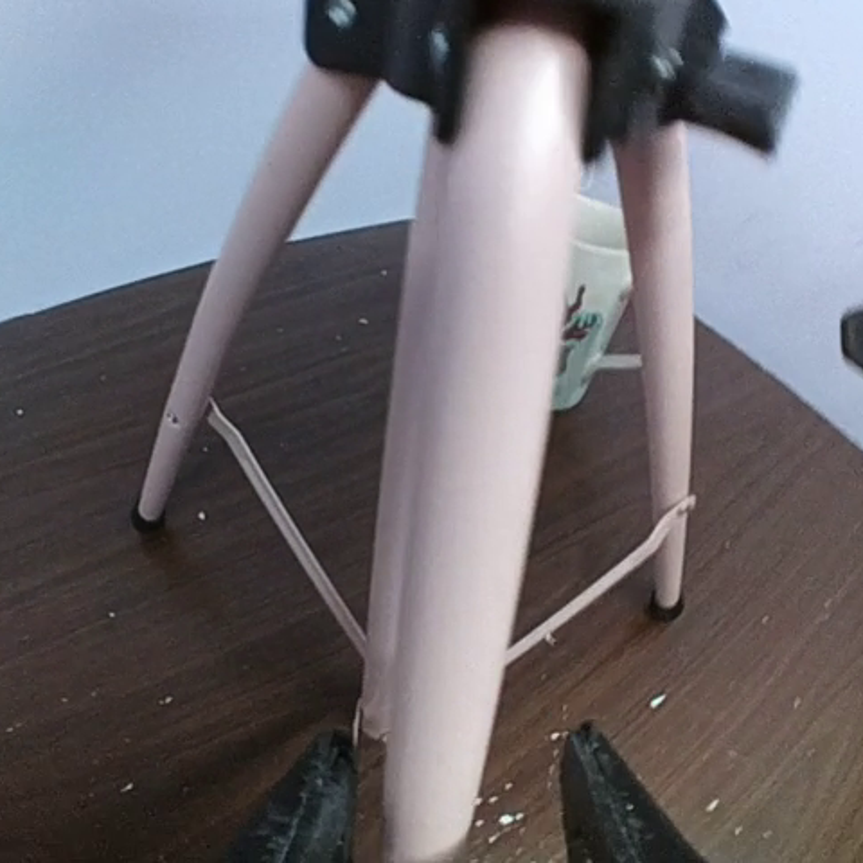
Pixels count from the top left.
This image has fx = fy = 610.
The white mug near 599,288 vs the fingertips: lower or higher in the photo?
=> Higher
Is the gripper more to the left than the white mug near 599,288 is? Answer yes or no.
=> Yes
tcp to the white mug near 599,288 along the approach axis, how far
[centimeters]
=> 30.4 centimeters
